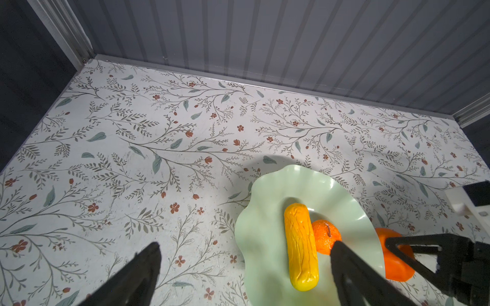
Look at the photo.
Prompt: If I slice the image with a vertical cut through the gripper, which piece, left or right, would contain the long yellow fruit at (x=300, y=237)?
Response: right

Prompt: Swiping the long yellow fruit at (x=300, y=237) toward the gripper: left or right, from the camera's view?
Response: left

